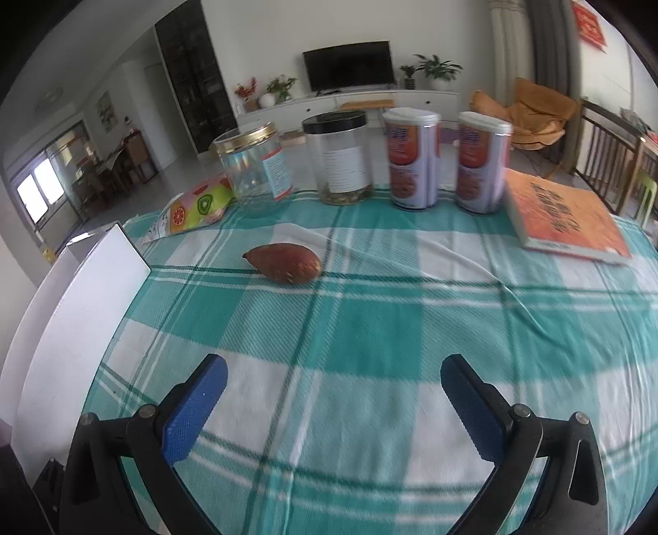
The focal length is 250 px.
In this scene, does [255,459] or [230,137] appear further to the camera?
[230,137]

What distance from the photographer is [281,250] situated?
0.23 metres

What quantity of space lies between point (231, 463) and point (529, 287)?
30.0 cm

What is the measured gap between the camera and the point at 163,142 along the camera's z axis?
296.9 centimetres

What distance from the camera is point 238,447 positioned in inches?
5.93

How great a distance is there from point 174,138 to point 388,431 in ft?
15.60

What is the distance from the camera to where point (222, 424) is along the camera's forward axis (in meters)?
0.16

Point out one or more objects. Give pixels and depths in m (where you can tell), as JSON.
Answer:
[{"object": "orange armchair", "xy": [530, 113]}, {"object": "television", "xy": [347, 66], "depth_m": 1.798}]

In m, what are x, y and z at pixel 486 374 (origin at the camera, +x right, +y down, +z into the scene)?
(0.115, 0.068, 0.155)

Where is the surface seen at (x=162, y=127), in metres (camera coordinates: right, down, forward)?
(-2.771, -2.528, 2.821)

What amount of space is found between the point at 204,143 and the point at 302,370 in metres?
3.47

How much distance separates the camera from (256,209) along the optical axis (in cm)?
34.5

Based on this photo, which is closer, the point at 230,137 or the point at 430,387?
the point at 430,387

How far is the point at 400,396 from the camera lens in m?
0.16

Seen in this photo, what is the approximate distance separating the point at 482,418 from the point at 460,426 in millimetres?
94

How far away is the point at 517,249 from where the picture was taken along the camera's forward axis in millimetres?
225

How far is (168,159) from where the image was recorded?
3190 mm

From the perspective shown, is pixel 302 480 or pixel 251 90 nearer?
pixel 302 480
